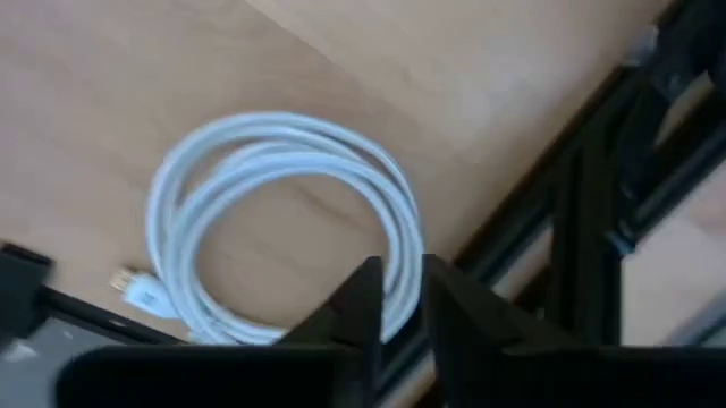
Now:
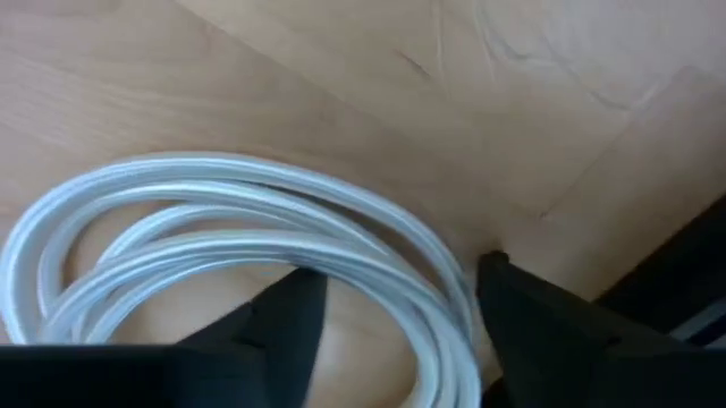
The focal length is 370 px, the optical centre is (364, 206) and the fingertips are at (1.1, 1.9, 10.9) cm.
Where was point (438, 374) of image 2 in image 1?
[400, 256]
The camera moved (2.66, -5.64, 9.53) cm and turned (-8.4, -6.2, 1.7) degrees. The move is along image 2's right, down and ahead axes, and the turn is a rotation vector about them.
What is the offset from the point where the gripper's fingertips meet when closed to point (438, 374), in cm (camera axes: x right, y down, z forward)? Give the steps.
Same point in image 1: (400, 256)
Lens distortion: small
With the camera's turn undone = (400, 256) rotated by (8.4, 6.2, -1.7) degrees = (441, 200)
Shift in y = 200 - 374 = -174 px
Pixels from centre = 200 - 206 = -6 px
Depth = (focal length * move down - pixels from centre * move ahead) / shift = (370 * (-5.64) - (-6) * 9.53) / (-174) = (-2086.8 - (-57.18)) / (-174) = -2029.62 / (-174) = 11.7 cm
Right of the camera = (x - centre x) * depth / focal length = (438 - 364) * 11.7 / 370 = 2.3 cm
Down from the camera = (y - centre y) * depth / focal length = (374 - 206) * 11.7 / 370 = 5.3 cm
Offset = (right, down, depth) - fingertips = (2.3, 5.3, 11.7) - (1.1, 1.9, 10.9) = (1.2, 3.4, 0.8) cm
Would the fingertips close on that exact spot? no
